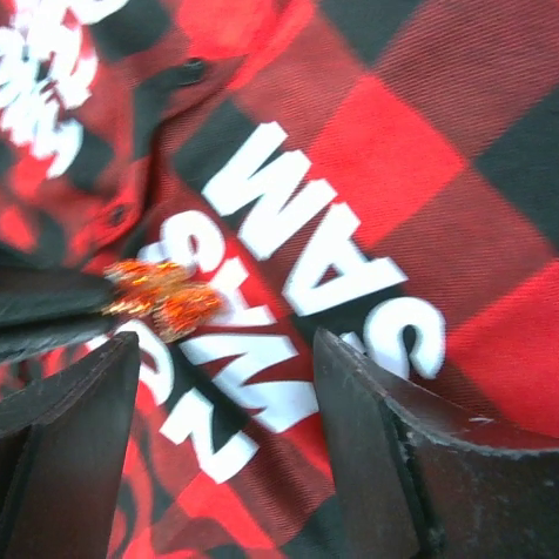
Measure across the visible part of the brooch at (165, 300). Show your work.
Actual span ≈ 4.4 cm
Opposite edges: (104, 271), (207, 320)
Span in the image = sqrt((207 - 104)^2 + (320 - 271)^2) = 114 px
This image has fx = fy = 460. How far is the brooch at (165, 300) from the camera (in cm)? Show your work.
Distance from the camera = focal length * actual span / span in the image = 460 * 4.4 / 114 = 17.8 cm
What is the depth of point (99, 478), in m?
0.100
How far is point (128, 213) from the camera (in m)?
0.218
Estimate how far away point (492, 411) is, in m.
0.134
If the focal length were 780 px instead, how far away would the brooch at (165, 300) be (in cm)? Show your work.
Distance from the camera = focal length * actual span / span in the image = 780 * 4.4 / 114 = 30.1 cm
